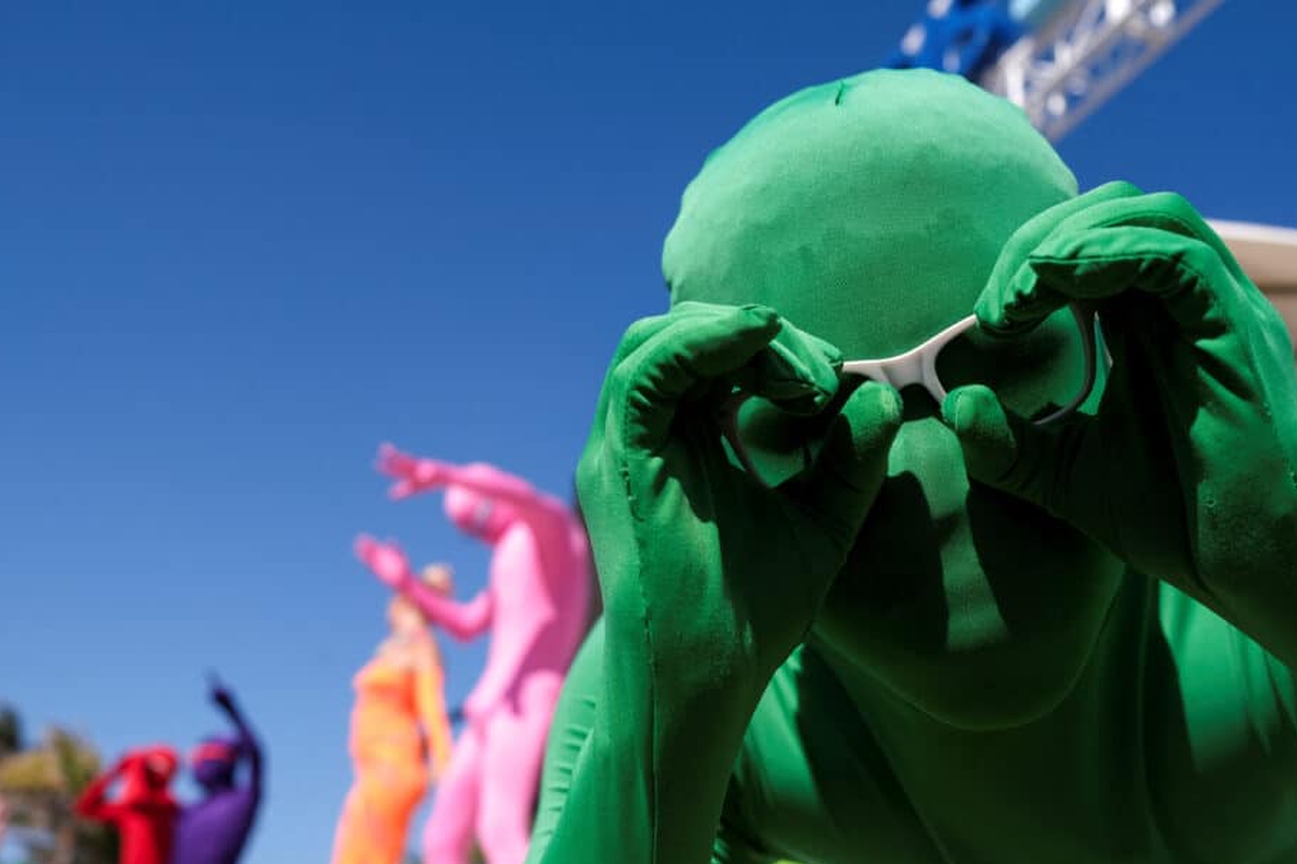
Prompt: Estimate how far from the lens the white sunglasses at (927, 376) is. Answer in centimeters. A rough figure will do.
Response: Looks like 78 cm.

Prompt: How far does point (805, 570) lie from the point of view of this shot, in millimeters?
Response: Approximately 755 mm.

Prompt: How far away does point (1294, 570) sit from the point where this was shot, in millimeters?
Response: About 712 mm.

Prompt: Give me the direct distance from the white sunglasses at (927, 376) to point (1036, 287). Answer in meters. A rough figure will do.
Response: ~0.07 m

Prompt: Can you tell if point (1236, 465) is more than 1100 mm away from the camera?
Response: No.

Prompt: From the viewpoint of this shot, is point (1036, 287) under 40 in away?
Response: Yes.

